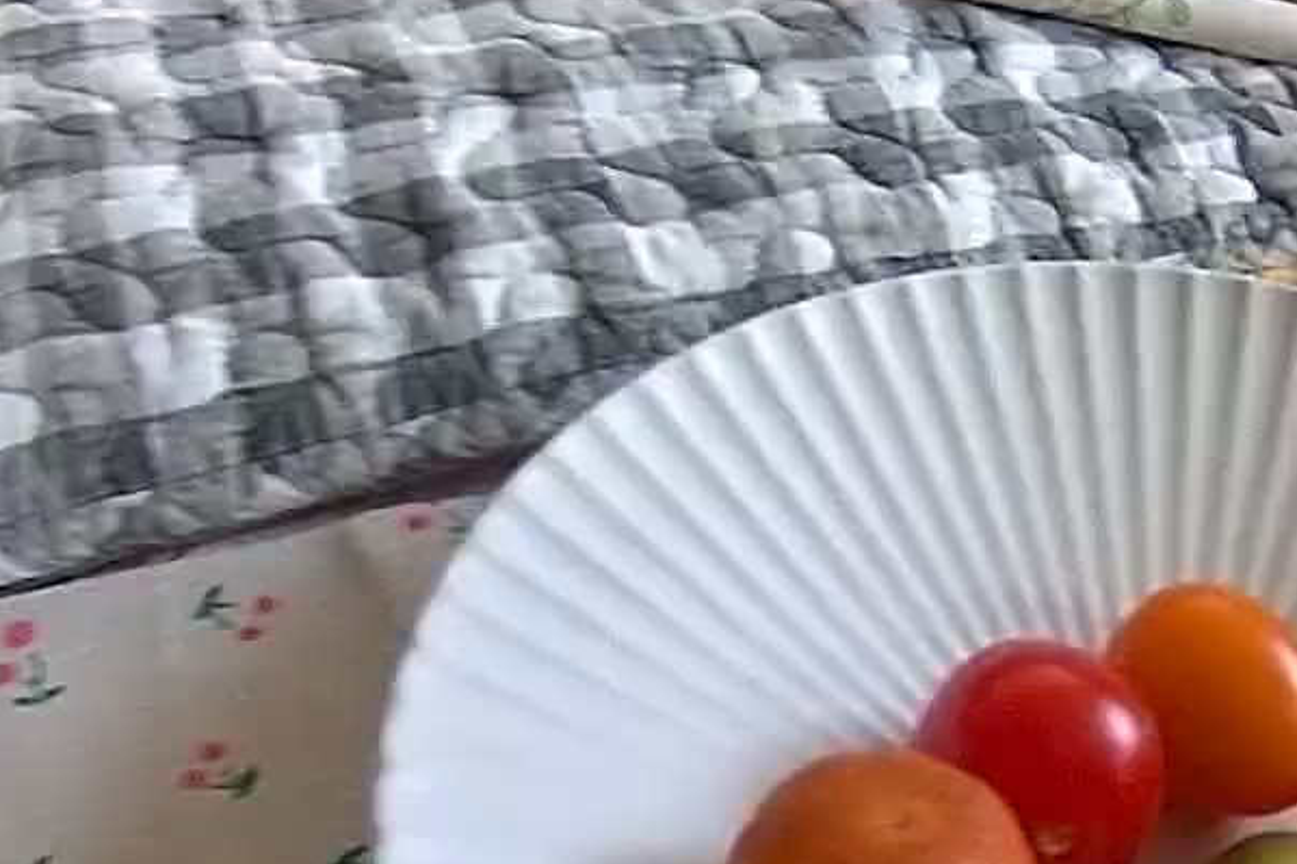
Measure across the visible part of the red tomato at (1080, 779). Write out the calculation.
Physical size ≈ 3.4 cm
Endpoints: (972, 658), (1145, 852)
Size in the image = √((1145 − 972)² + (852 − 658)²) = 260 px
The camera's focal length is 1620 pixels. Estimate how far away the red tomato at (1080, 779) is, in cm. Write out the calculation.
Distance from the camera = focal length × physical size ÷ size in the image = 1620 × 3.4 ÷ 260 = 21.2 cm
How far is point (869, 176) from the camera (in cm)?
30.7
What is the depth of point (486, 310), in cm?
28.1
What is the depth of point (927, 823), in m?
0.180
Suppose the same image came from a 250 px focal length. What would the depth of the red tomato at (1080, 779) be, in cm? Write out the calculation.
Distance from the camera = focal length × physical size ÷ size in the image = 250 × 3.4 ÷ 260 = 3.3 cm
